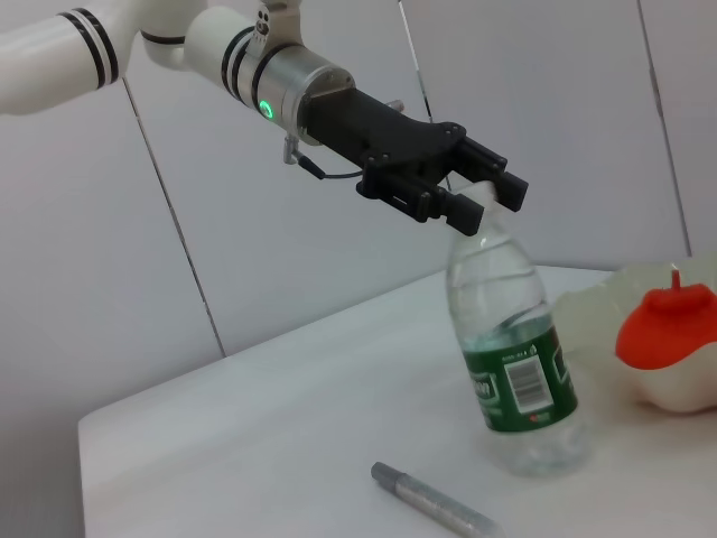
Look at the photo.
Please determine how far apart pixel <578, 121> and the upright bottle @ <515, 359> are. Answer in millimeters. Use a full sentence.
From pixel <578, 121> to the upright bottle @ <515, 359> it is 457 mm.
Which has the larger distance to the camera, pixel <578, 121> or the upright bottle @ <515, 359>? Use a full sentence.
As for pixel <578, 121> and the upright bottle @ <515, 359>, the farther away is pixel <578, 121>.
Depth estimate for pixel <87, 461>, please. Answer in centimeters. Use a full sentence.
From where the picture was taken, pixel <87, 461> is about 68.0 cm away.
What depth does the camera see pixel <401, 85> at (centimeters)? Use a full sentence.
The camera is separated from pixel <401, 85> by 99.4 cm.
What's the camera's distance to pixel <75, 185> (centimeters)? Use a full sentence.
From the lens, pixel <75, 185> is about 83.5 cm away.
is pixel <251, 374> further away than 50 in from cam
no
